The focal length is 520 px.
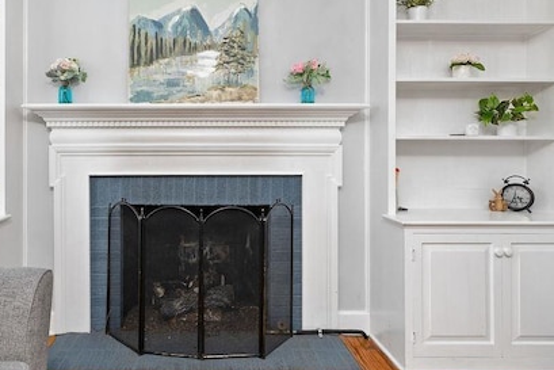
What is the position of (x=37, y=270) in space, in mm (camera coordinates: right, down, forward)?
(-809, 288, 1726)

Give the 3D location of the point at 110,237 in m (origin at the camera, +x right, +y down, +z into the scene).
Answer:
(-1.01, 0.32, 3.12)

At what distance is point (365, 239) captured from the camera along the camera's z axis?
3341mm

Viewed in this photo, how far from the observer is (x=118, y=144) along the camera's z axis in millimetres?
3070

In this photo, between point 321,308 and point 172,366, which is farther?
point 321,308

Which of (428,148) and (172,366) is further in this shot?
(428,148)

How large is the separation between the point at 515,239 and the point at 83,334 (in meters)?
2.46

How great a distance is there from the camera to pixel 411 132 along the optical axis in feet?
10.9

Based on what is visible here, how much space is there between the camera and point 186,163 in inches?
123

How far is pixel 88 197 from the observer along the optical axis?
10.2ft

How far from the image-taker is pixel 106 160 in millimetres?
3083

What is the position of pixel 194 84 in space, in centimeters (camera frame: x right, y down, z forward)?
(-51, -61, 314)

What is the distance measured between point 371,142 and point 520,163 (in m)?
0.93

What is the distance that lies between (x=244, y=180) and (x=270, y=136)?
0.32 m

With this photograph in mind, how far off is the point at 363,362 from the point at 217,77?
5.93 ft

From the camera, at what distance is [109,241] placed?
3126mm

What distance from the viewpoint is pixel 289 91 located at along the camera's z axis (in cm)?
324

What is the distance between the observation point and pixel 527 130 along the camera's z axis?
131 inches

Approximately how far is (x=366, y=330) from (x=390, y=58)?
1638mm

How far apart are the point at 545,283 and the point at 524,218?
1.10 ft
